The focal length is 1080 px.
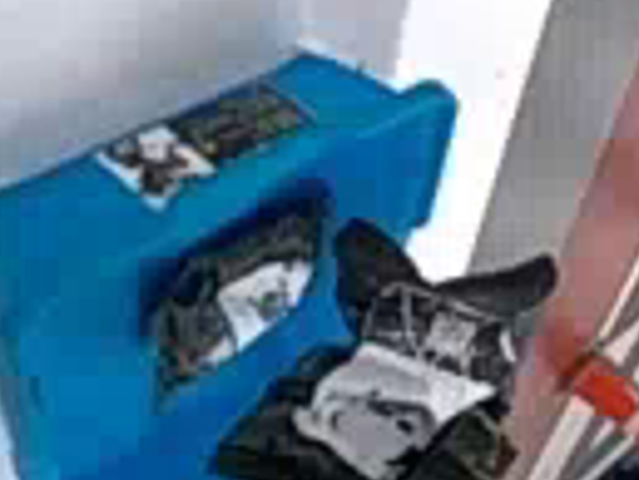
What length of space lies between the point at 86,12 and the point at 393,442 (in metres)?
0.207

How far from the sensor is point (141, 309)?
59.9cm

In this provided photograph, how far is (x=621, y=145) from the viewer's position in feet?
11.334

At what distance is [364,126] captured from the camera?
1.618ft

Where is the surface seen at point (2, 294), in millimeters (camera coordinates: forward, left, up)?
(447, 118, -21)

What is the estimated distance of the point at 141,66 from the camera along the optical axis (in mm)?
489

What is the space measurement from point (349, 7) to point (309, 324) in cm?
22.7

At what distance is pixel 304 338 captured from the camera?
27.89 inches

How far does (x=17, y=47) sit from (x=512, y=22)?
1.108ft

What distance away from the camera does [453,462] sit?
0.384 meters

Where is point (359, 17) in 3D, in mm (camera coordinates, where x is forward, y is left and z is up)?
(565, -22, 115)

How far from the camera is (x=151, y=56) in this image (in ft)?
1.602

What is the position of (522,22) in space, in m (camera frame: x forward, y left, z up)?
(0.683, -0.131, 0.141)

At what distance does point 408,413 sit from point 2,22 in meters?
0.210

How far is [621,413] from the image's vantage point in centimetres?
512.5

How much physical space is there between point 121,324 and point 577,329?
4.319 meters

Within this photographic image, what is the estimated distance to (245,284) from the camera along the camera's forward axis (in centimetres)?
57.3

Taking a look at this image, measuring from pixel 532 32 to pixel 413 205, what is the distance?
0.609 ft
